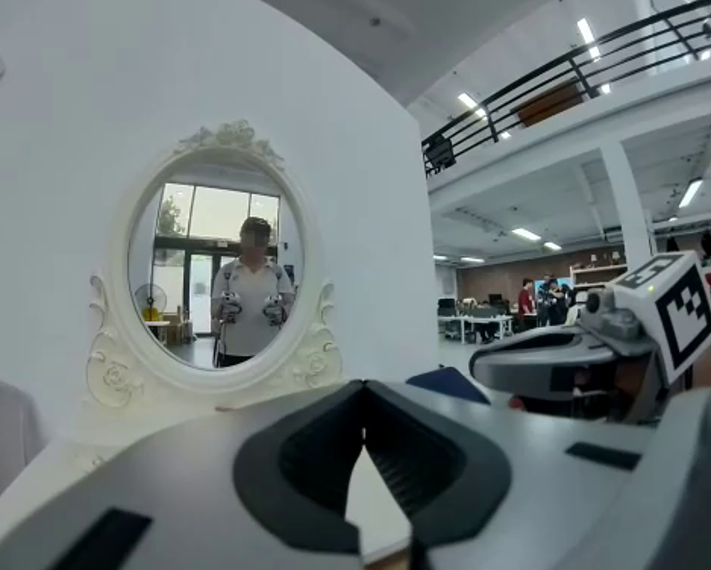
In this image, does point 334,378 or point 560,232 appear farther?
point 560,232

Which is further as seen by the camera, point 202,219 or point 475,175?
point 475,175

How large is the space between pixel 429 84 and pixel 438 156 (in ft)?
5.57

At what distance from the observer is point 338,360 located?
0.62m

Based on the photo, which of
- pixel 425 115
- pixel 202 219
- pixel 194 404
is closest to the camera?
pixel 194 404

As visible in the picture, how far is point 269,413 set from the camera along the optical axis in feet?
0.25

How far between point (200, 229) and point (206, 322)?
22.2cm

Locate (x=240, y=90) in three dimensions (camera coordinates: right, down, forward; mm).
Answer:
(-337, -552, 485)

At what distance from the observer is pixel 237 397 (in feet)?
1.58

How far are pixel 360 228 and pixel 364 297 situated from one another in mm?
218

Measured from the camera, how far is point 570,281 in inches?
171.45

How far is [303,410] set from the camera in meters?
0.08

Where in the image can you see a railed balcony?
(585, 61)

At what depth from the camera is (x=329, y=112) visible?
65.0cm

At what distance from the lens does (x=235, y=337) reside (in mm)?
515

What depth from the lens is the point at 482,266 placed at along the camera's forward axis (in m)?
5.34

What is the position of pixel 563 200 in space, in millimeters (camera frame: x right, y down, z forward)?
(3072, -1185, 2535)

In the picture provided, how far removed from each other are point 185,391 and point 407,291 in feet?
2.34
